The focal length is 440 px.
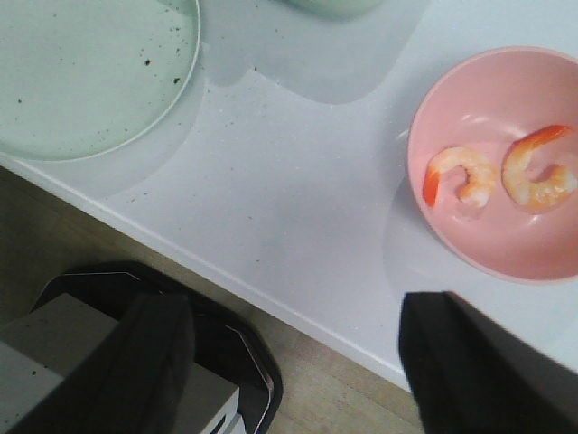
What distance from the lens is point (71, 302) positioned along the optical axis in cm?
82.9

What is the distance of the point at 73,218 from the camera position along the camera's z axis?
3.473 ft

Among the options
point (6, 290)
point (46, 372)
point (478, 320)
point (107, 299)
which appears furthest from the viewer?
point (6, 290)

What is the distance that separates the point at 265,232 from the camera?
288 millimetres

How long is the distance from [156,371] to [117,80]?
0.877ft

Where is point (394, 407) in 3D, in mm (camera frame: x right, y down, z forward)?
(223, 438, 979)

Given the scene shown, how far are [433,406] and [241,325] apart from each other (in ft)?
3.025

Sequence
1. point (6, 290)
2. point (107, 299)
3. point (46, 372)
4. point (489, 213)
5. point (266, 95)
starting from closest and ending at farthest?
point (489, 213)
point (266, 95)
point (46, 372)
point (107, 299)
point (6, 290)

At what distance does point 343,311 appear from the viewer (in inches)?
11.02

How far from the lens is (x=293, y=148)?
0.980 ft

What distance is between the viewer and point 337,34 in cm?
31.3

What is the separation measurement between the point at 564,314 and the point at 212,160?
0.246m

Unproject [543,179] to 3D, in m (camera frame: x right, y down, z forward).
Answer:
(0.159, -0.018, 0.282)

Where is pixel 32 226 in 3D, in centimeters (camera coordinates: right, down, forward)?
(-61.4, 4.5, 105.4)

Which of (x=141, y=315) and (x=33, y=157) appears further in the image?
(x=33, y=157)

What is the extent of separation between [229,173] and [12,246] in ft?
3.207

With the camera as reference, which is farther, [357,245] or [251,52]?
[251,52]

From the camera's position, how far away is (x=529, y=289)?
28.3 centimetres

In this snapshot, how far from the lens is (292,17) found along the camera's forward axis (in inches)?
12.41

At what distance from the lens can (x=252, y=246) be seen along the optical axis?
287mm

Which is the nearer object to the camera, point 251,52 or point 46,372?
point 251,52

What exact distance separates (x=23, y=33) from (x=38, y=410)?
317 mm

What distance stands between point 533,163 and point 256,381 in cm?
76.8
